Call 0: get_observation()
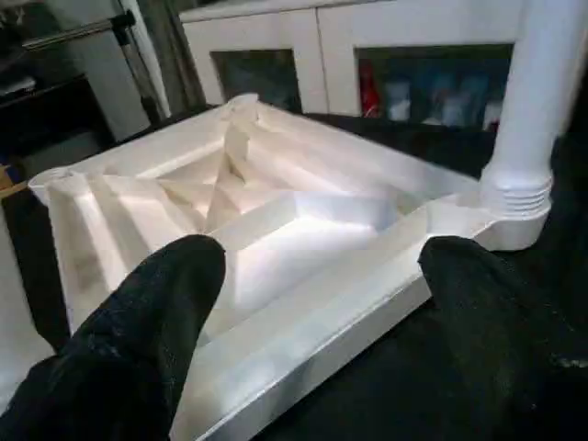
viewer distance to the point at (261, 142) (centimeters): 55.4
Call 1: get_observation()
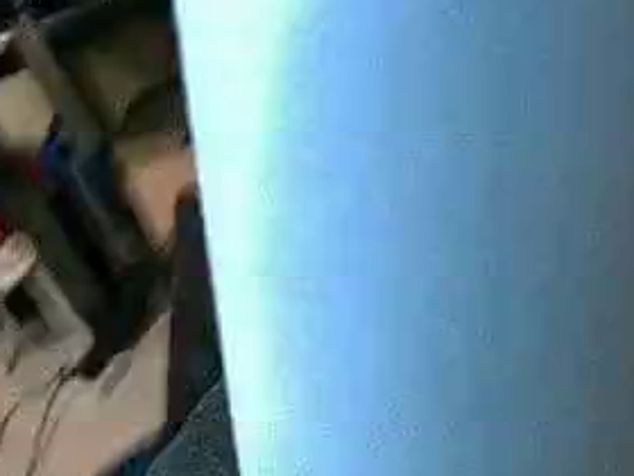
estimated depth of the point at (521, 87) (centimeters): 4.2
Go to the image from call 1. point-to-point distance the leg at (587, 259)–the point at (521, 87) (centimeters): 1.0
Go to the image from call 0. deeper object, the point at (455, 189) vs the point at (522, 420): point at (455, 189)
